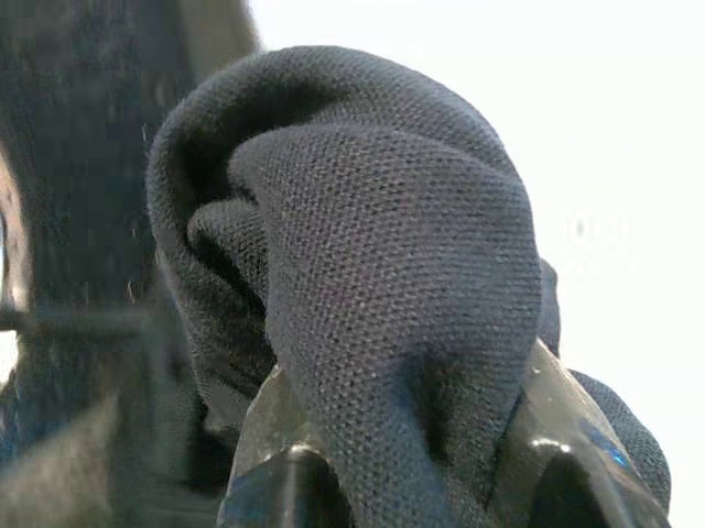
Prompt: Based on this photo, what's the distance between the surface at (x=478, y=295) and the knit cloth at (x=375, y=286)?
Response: about 14 mm

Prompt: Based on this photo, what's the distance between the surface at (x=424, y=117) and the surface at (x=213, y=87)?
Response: about 37 mm

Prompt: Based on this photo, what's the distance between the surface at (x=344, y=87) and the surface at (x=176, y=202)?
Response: about 41 mm

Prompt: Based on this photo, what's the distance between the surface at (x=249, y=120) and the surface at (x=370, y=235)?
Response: about 37 mm

